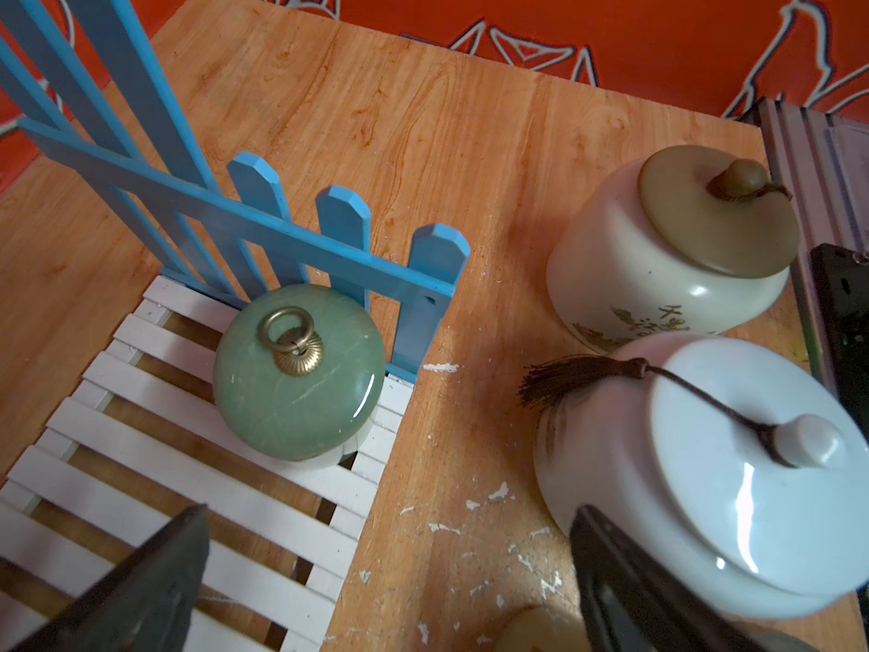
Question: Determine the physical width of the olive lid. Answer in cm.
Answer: about 6.3 centimeters

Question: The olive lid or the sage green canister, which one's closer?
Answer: the sage green canister

